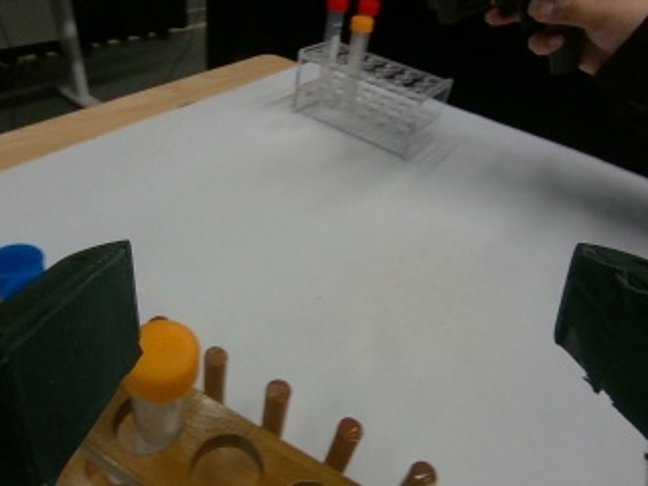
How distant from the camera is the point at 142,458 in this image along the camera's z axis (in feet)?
0.437

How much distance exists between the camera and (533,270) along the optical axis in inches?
14.65

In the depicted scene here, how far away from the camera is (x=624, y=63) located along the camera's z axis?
0.377 metres

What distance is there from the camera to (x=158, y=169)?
401 millimetres

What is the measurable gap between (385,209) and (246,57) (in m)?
1.229

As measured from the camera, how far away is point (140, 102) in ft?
1.764

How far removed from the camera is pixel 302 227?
36.9 cm

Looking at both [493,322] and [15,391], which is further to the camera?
[493,322]

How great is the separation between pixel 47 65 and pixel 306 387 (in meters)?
2.247

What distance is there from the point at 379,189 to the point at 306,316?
0.182m

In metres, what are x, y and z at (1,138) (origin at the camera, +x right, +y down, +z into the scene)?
(-0.330, -0.107, 0.432)

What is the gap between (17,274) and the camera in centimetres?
13.5

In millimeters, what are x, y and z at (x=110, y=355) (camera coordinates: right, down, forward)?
(-38, 20, 76)

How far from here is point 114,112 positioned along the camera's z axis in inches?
19.97

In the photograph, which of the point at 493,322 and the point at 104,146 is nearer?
the point at 493,322

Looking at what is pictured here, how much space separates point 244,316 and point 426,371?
0.399 ft

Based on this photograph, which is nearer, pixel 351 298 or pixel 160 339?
pixel 160 339
